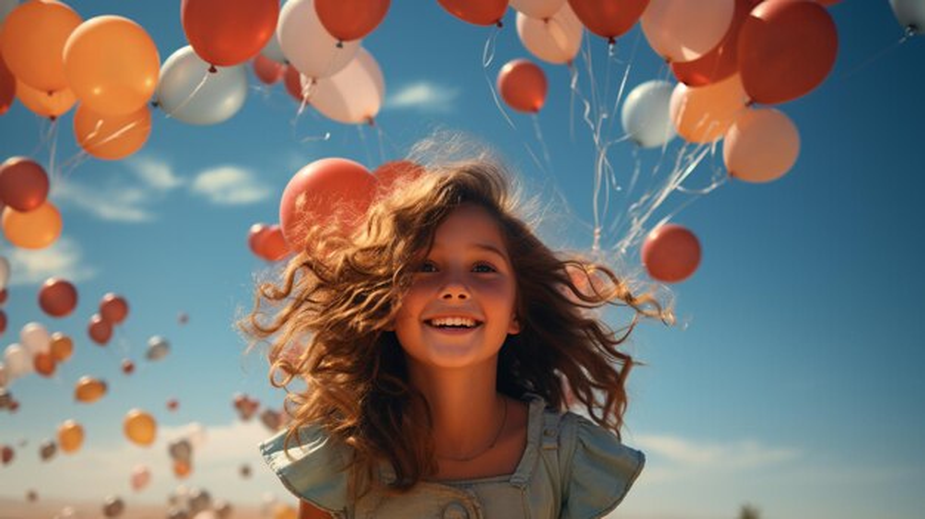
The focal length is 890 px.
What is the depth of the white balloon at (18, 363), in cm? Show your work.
Endpoints: (11, 344), (23, 375)
True size ≈ 33.2 cm
Apparent size = sqrt((23 - 11)^2 + (375 - 344)^2) = 33 px
Depth = focal length * true size / apparent size = 890 * 33.2 / 33 = 895.4 cm
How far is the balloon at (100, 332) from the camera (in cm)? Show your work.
Endpoints: (88, 322), (110, 340)
True size ≈ 27.7 cm
Apparent size = sqrt((110 - 88)^2 + (340 - 322)^2) = 28 px
Depth = focal length * true size / apparent size = 890 * 27.7 / 28 = 880.5 cm
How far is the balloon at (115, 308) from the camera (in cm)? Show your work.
Endpoints: (113, 292), (113, 324)
True size ≈ 31.3 cm
Apparent size = 324 - 292 = 32 px
Depth = focal length * true size / apparent size = 890 * 31.3 / 32 = 870.5 cm
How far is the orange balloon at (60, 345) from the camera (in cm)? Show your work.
Endpoints: (61, 332), (61, 362)
True size ≈ 29.6 cm
Apparent size = 362 - 332 = 30 px
Depth = focal length * true size / apparent size = 890 * 29.6 / 30 = 878.1 cm
